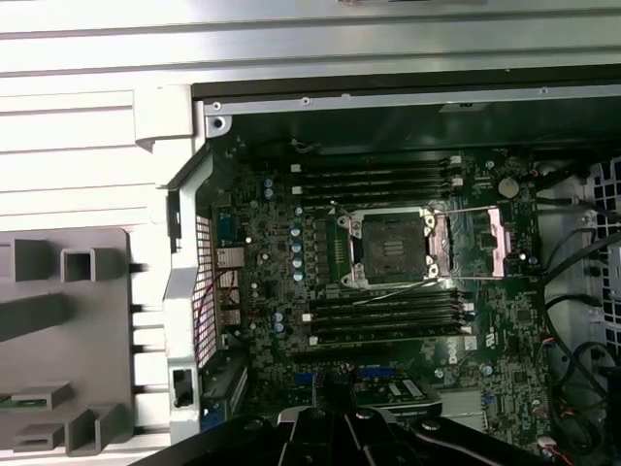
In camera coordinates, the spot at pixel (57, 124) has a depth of 38 cm.
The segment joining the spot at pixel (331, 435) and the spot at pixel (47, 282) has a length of 37 cm.
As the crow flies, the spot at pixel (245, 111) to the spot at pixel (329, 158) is 16 cm.
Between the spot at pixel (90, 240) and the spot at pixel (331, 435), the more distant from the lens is the spot at pixel (90, 240).
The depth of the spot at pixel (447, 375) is 36 cm.
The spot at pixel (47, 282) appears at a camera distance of 37 cm.
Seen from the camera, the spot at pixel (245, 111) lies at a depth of 21 cm.
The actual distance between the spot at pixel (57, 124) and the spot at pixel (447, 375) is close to 45 cm.
